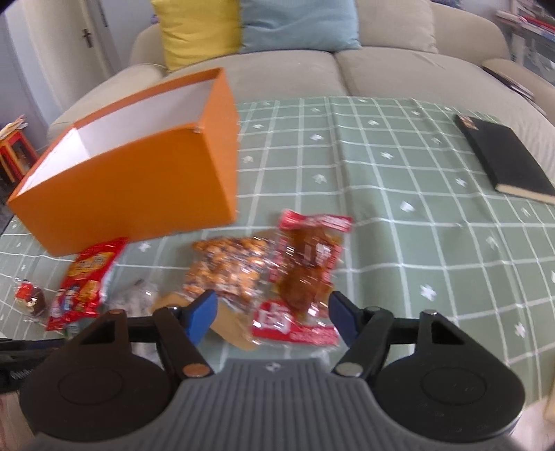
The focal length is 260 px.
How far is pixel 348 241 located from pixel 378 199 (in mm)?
61

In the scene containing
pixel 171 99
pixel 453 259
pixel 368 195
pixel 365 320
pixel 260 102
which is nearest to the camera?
pixel 365 320

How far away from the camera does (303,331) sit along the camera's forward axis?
0.174 meters

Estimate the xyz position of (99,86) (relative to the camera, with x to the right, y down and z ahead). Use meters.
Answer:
(-0.727, -0.616, 0.771)

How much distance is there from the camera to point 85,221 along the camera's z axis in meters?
0.232

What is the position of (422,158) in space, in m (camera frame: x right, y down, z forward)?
(0.196, -0.100, 0.292)

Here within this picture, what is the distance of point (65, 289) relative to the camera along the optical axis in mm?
207

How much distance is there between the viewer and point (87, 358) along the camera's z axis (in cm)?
5.2

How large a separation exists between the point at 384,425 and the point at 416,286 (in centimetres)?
17.8

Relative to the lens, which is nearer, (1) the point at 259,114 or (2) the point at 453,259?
(2) the point at 453,259

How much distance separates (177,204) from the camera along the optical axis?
23.3 centimetres

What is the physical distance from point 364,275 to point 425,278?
55 millimetres

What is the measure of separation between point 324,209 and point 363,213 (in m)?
0.040

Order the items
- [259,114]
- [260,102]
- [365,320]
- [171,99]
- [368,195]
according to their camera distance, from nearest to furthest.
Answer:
[365,320] → [368,195] → [171,99] → [259,114] → [260,102]

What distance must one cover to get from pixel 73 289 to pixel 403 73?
768mm

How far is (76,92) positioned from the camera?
1665mm

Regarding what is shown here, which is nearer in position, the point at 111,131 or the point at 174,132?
the point at 174,132

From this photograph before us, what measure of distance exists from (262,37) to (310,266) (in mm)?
892

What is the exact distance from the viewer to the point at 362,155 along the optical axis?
0.303 metres

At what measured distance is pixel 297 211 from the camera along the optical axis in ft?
0.858

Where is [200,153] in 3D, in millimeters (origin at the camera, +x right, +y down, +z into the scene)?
(-58, -64, 195)

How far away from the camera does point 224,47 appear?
2.665 ft
